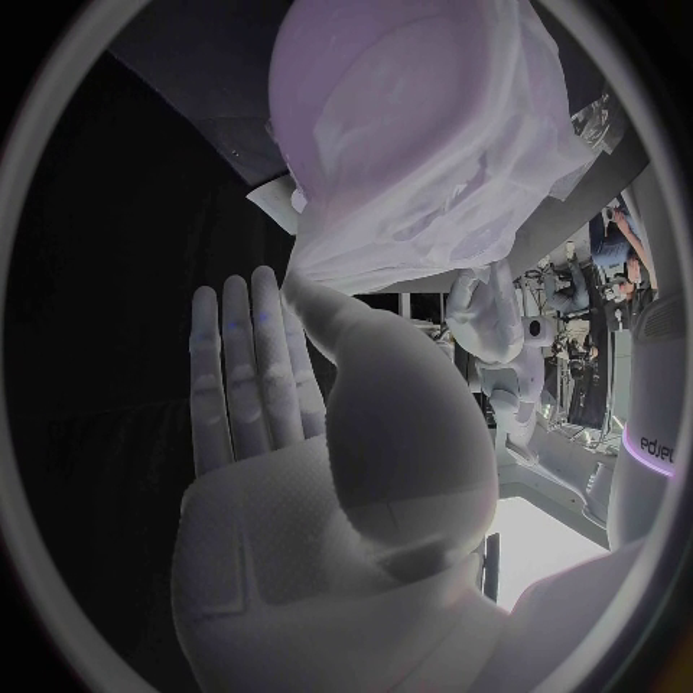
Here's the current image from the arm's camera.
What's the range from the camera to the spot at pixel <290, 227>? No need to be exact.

The camera is 35 cm from the spot at pixel <290, 227>.

